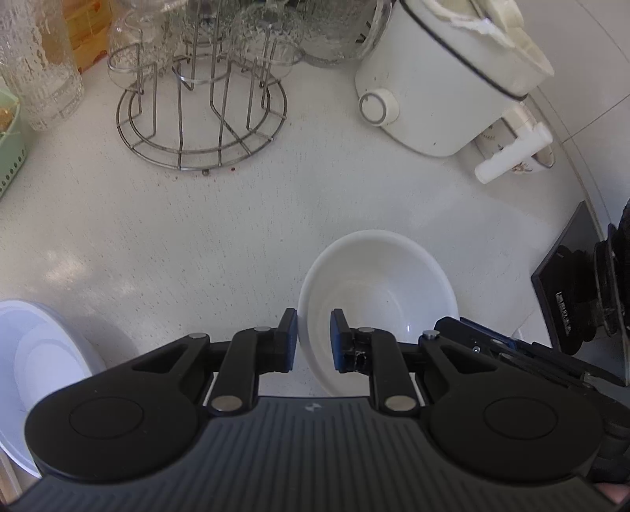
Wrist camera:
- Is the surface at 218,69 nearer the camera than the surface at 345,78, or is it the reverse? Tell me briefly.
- Pretty sure it's the surface at 218,69.
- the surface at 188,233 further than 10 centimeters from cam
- yes
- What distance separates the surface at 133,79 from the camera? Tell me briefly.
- It's about 23 centimeters away.
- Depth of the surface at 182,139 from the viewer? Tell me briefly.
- 23 centimeters or so.
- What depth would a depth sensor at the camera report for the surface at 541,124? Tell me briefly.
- It's 22 centimeters away.
